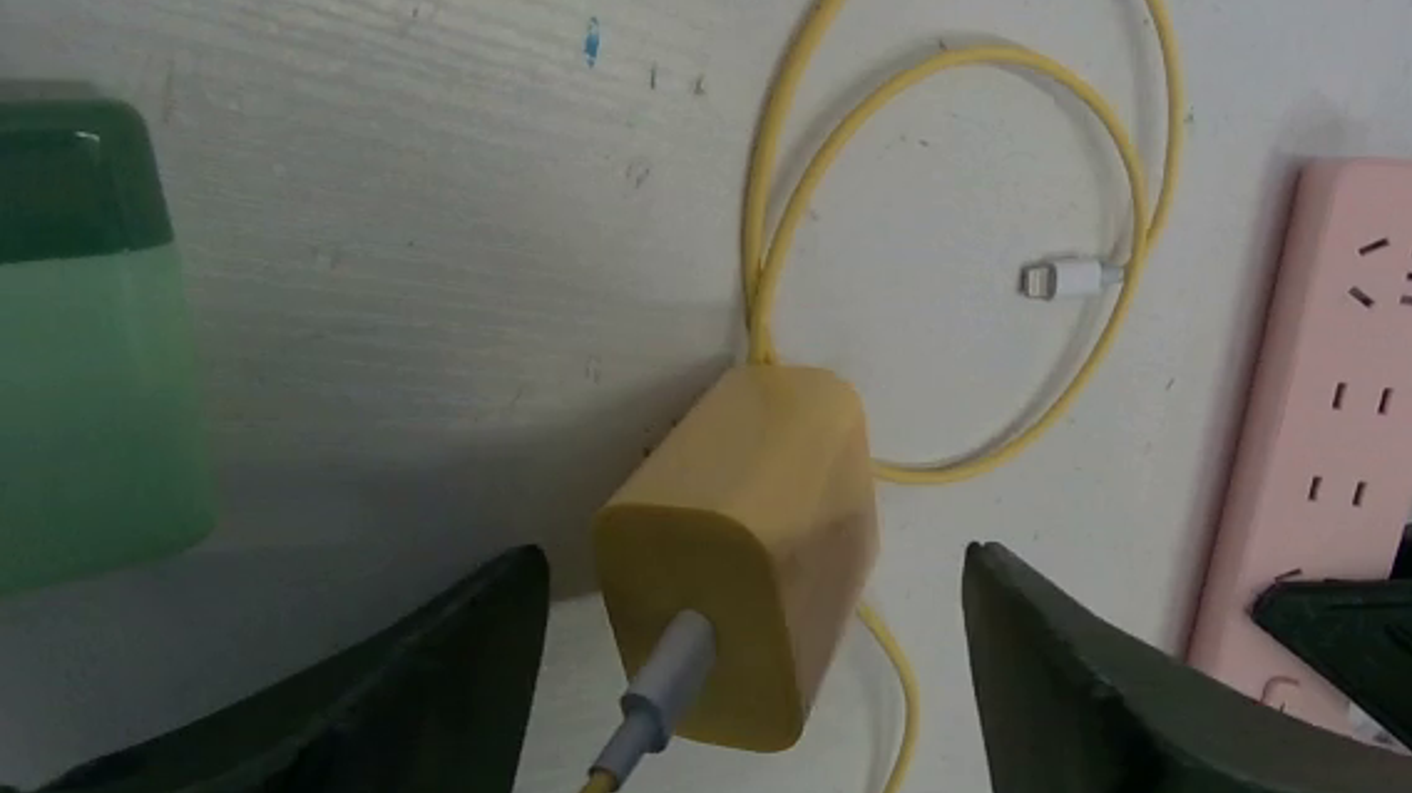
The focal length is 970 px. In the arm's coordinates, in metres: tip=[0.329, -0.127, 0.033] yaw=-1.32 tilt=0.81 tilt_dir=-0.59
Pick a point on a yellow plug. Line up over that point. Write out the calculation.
Yellow plug: pixel (742, 525)
Where the gripper would land: (758, 556)
Offset right in the picture ≈ -0.018 m
Offset up in the picture ≈ 0.019 m
Picture right, in the arm's axes = (cos(yaw), sin(yaw)) = (cos(-1.32), sin(-1.32)) = (0.248, -0.969)
Picture up, in the arm's axes = (-sin(yaw), cos(yaw)) = (0.969, 0.248)
Move = offset right × picture right + offset up × picture up = -0.018 × (0.248, -0.969) + 0.019 × (0.969, 0.248) = (0.014, 0.022) m
New position = tip + move = (0.329, -0.127) + (0.014, 0.022) = (0.343, -0.105) m
Length of the move = √(0.014² + 0.022²) = 0.026 m
Lined up before moving (within 0.02 m)? 0.026 ≥ 0.02, so no
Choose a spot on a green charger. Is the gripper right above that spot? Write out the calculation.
Green charger: pixel (108, 485)
Where the gripper would land: (758, 556)
Offset right in the picture ≈ -0.077 m
Offset up in the picture ≈ 0.034 m
Picture right, in the arm's axes = (cos(yaw), sin(yaw)) = (cos(-1.32), sin(-1.32)) = (0.248, -0.969)
Picture up, in the arm's axes = (-sin(yaw), cos(yaw)) = (0.969, 0.248)
Move = offset right × picture right + offset up × picture up = -0.077 × (0.248, -0.969) + 0.034 × (0.969, 0.248) = (0.014, 0.083) m
New position = tip + move = (0.329, -0.127) + (0.014, 0.083) = (0.343, -0.044) m
Length of the move = √(0.014² + 0.083²) = 0.084 m
Lined up (within 0.02 m)? 0.084 ≥ 0.02, so no
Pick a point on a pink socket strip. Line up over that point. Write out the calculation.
Pink socket strip: pixel (1383, 249)
Where the gripper would land: (758, 556)
Offset right in the picture ≈ 0.203 m
Offset up in the picture ≈ 0.026 m
Picture right, in the arm's axes = (cos(yaw), sin(yaw)) = (cos(-1.32), sin(-1.32)) = (0.248, -0.969)
Picture up, in the arm's axes = (-sin(yaw), cos(yaw)) = (0.969, 0.248)
Move = offset right × picture right + offset up × picture up = 0.203 × (0.248, -0.969) + 0.026 × (0.969, 0.248) = (0.076, -0.190) m
New position = tip + move = (0.329, -0.127) + (0.076, -0.190) = (0.405, -0.317) m
Length of the move = √(0.076² + (-0.190)²) = 0.205 m
Lined up before moving (within 0.02 m)? 0.205 ≥ 0.02, so no
